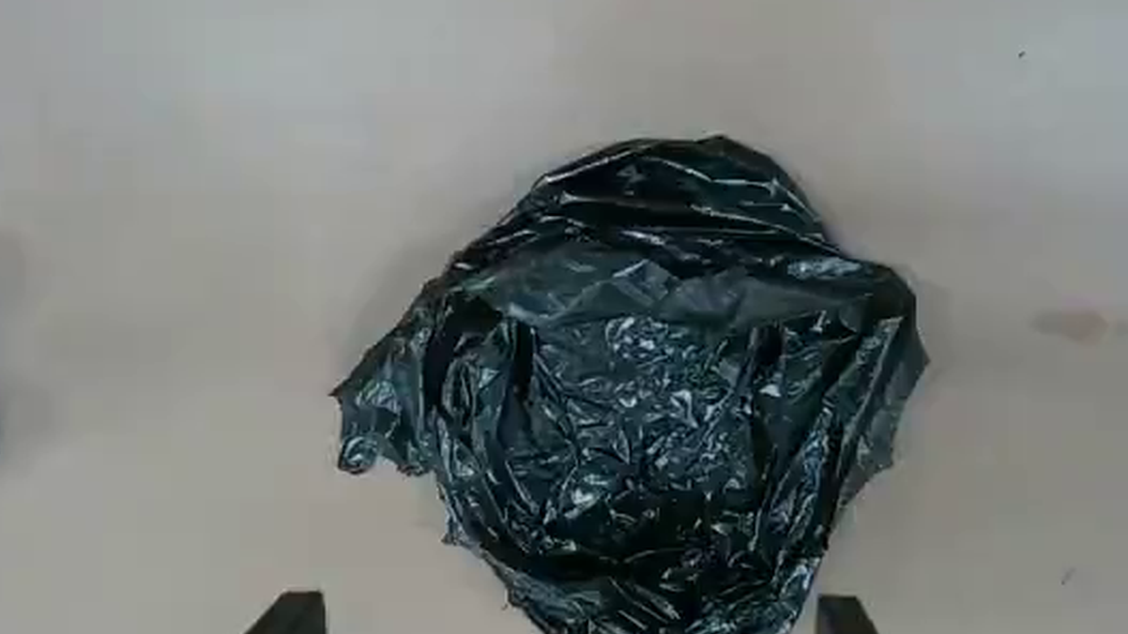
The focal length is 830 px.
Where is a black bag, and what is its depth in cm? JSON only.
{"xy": [647, 386], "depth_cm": 60.0}
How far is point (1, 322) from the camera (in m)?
0.603
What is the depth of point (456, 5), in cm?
54.2
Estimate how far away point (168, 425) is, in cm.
62.5
